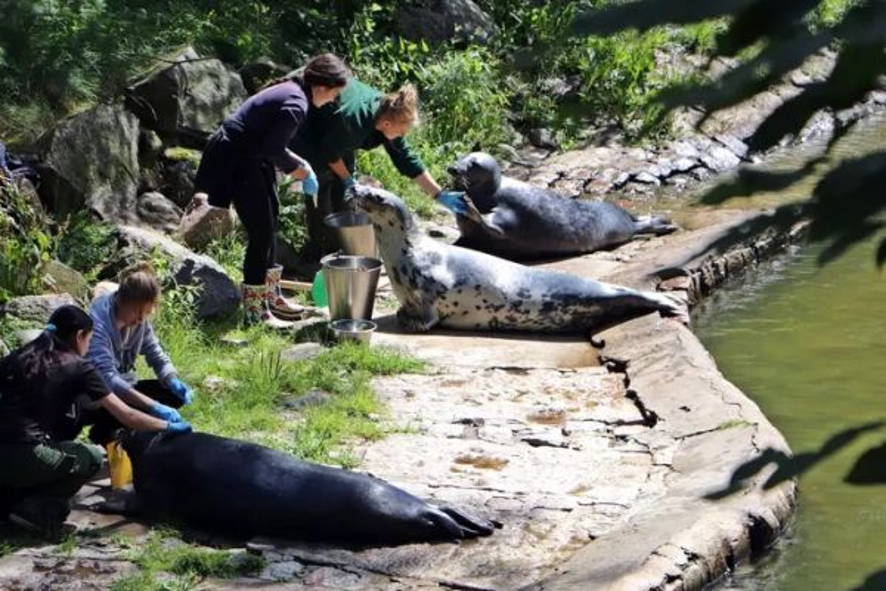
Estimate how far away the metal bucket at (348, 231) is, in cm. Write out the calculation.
Endpoints: (326, 217), (378, 257)
Real span ≈ 37.5 cm
Apparent span = √((378 − 326)² + (257 − 217)²) = 66 px
Focal length ≈ 3350 px
Depth = focal length × real span / apparent span = 3350 × 37.5 / 66 = 1903.4 cm
